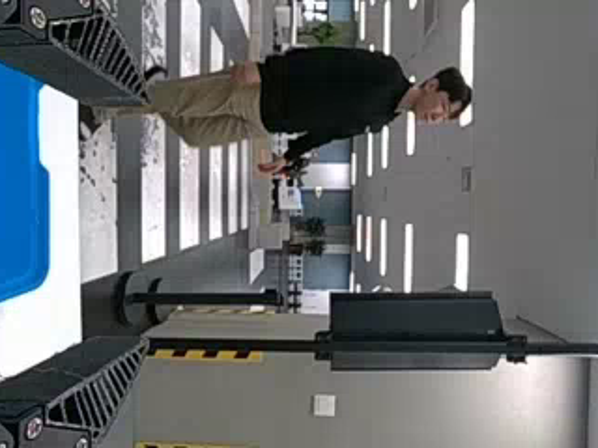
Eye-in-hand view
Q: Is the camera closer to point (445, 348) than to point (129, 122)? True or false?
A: True
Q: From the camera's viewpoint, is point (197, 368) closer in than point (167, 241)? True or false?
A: True
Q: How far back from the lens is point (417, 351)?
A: 1.61 m
